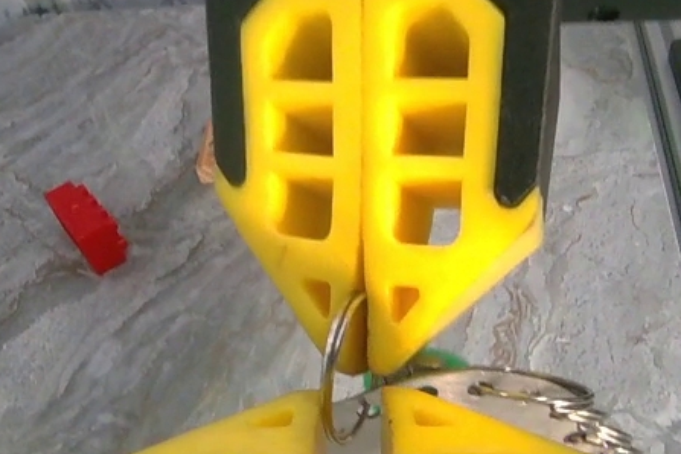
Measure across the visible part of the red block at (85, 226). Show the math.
True size ≈ 2.5 cm
Edge pixels: (70, 237), (106, 212)
Size in pixels = sqrt((106 - 70)^2 + (237 - 212)^2) = 44 px
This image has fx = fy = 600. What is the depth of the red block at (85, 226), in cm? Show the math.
Depth = focal length * true size / size in pixels = 600 * 2.5 / 44 = 34.1 cm
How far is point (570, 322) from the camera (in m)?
0.28
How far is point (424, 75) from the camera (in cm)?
9.3
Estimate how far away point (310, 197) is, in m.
0.10
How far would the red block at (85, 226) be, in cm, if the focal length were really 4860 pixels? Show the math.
Depth = focal length * true size / size in pixels = 4860 * 2.5 / 44 = 276.1 cm
